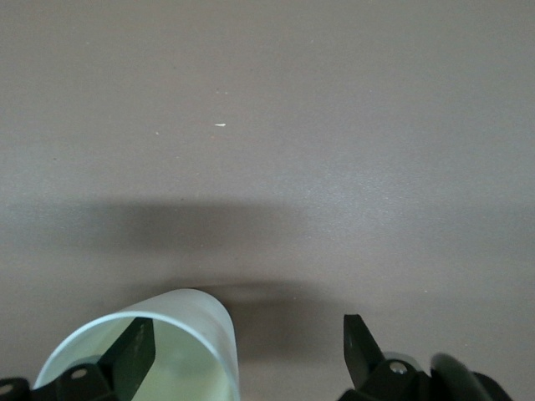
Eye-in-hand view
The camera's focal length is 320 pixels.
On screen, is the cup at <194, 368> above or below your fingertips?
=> The cup at <194, 368> appears below the fingertips in the picture.
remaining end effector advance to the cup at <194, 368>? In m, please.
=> 0.024 m.
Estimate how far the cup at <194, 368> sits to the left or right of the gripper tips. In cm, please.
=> Roughly 3.4 cm left.
